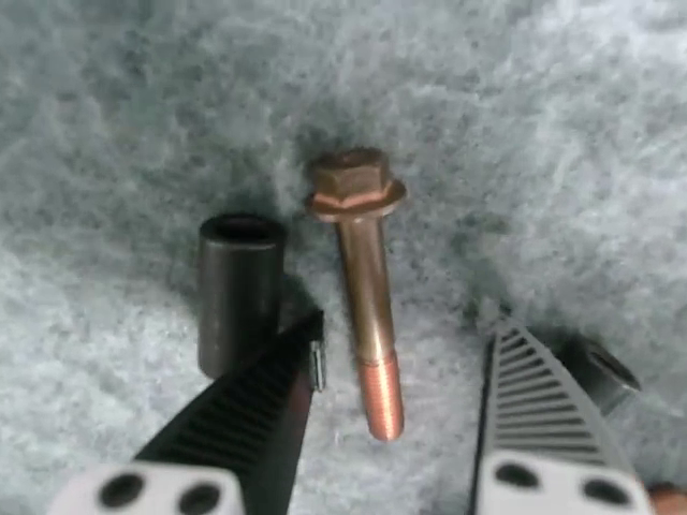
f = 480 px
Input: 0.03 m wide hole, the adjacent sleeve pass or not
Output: yes
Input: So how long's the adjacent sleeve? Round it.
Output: 0.03 m
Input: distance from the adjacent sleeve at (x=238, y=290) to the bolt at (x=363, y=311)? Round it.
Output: 0.03 m
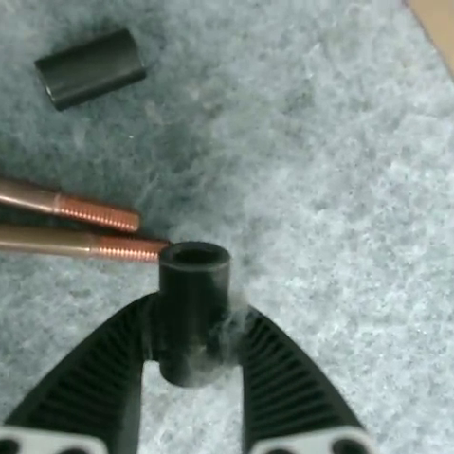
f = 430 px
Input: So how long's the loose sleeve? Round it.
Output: 0.03 m
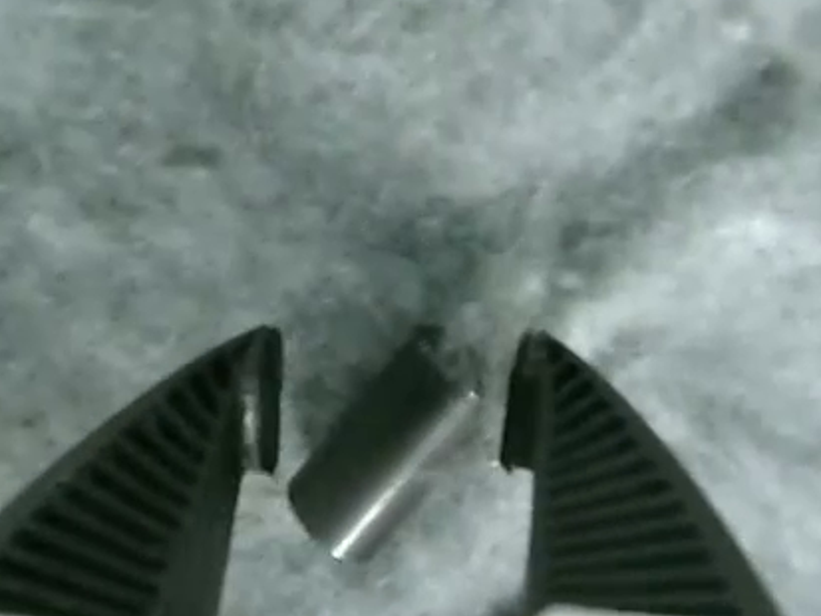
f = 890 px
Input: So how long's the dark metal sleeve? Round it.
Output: 0.03 m
